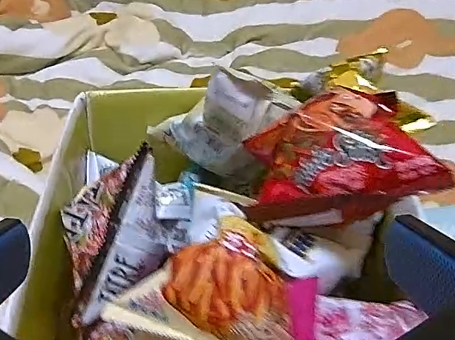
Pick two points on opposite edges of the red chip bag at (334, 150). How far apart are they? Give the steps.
Real span ≈ 7.5 cm
Opposite edges: (316, 97), (358, 218)
Span in the image = √((358 - 316)² + (218 - 97)²) = 128 px
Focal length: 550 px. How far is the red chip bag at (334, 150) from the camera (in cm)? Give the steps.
Depth = focal length × real span / span in the image = 550 × 7.5 / 128 = 32.2 cm
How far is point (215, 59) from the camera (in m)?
1.134
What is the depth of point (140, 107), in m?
0.473
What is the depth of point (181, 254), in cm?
28.6
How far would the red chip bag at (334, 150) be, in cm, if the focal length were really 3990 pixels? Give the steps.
Depth = focal length × real span / span in the image = 3990 × 7.5 / 128 = 233.8 cm
